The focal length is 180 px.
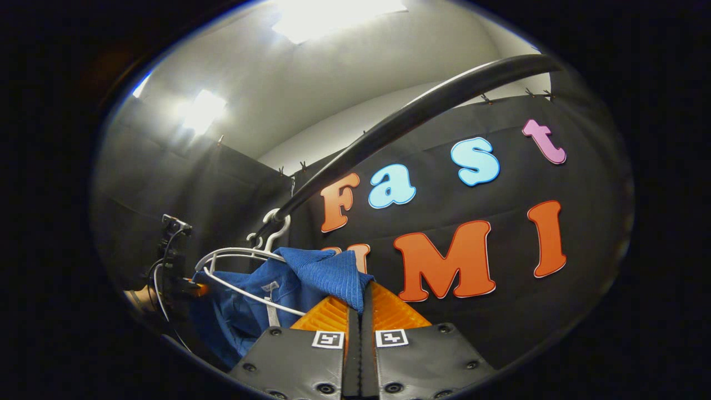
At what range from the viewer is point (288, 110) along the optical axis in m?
2.026

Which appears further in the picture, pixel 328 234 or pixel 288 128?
pixel 288 128

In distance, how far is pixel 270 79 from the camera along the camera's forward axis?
141.2 cm

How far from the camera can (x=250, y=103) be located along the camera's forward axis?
1737 mm

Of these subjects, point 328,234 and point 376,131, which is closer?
point 376,131

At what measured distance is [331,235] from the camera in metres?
0.930

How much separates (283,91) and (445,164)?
214.7cm

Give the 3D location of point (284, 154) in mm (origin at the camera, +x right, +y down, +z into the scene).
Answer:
(-1129, -875, 2492)

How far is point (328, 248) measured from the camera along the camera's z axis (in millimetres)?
913

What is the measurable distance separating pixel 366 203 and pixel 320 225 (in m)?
0.328

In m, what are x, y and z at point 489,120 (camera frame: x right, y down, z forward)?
(0.633, -0.454, 0.580)

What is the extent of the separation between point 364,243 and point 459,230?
0.416m

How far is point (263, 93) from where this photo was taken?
63.89 inches

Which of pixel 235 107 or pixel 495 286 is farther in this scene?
pixel 235 107

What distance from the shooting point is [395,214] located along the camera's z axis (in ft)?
2.455

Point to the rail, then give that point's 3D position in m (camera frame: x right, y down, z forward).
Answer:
[411,116], at (0.037, -0.067, 0.104)

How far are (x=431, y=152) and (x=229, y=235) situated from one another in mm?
1167

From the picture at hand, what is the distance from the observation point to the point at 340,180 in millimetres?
1035
